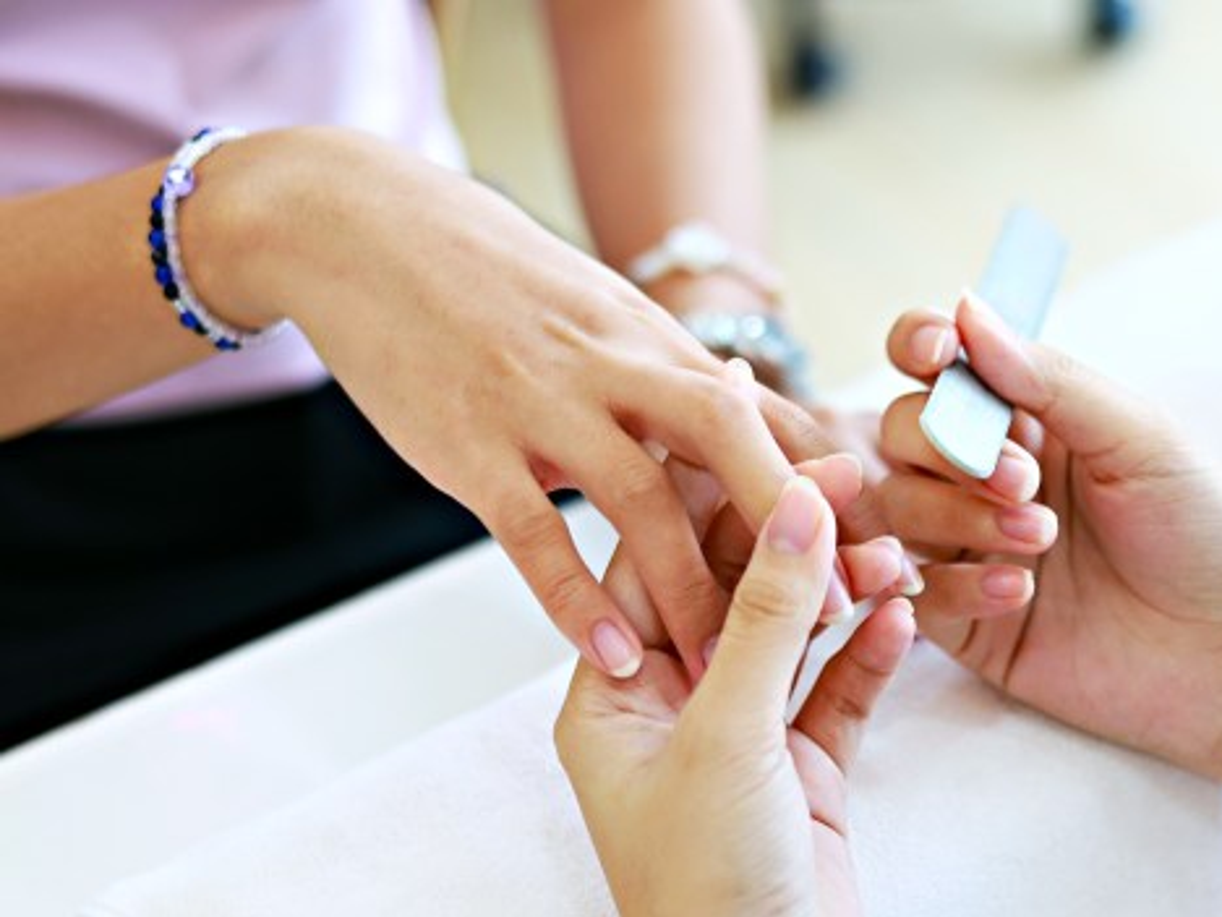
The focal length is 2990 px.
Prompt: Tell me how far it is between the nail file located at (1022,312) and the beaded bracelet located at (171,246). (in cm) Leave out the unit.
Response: 24.3

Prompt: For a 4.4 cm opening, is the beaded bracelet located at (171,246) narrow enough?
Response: No

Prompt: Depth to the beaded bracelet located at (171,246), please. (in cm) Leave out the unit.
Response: 85.2

